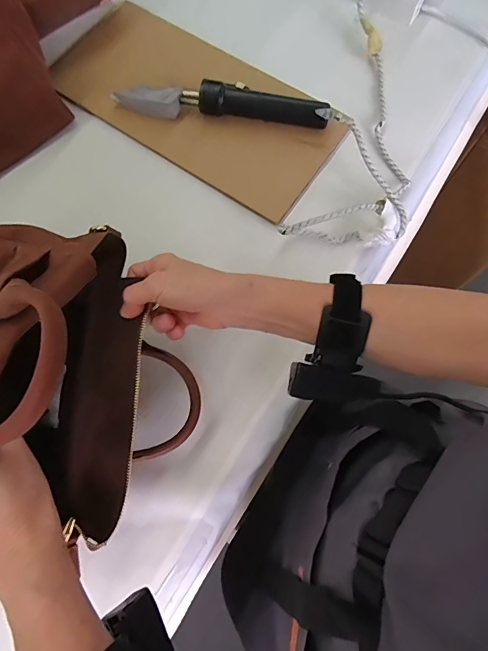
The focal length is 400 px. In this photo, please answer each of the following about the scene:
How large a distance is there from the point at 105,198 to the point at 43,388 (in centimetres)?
35.3

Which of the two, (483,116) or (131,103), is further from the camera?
(483,116)

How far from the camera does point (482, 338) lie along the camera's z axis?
267 mm

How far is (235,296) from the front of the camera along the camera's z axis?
323mm

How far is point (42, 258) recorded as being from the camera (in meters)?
0.334

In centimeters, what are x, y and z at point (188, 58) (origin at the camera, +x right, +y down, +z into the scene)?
(-7.6, -36.8, 55.0)

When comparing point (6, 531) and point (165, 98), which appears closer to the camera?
point (6, 531)

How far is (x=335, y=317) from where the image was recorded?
0.979 ft

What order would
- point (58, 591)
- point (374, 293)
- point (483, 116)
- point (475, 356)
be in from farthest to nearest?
point (483, 116)
point (374, 293)
point (475, 356)
point (58, 591)

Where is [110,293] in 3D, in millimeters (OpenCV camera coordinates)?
(-123, -29, 366)

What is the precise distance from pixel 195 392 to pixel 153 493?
0.105m

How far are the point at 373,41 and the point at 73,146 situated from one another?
43.4cm

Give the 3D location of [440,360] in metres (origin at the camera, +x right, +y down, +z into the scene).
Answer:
(0.140, 0.025, 0.284)

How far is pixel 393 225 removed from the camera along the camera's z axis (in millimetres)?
456

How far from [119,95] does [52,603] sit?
1.774 feet

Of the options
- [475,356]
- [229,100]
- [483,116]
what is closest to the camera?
[475,356]

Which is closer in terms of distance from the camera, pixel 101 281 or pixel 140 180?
pixel 101 281

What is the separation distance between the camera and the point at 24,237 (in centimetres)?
35.7

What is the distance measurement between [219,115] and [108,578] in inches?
20.83

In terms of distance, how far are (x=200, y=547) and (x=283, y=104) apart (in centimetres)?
50.8

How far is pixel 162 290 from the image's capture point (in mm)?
328

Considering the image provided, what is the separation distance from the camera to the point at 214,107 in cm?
50.6

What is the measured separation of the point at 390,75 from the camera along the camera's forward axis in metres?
0.585
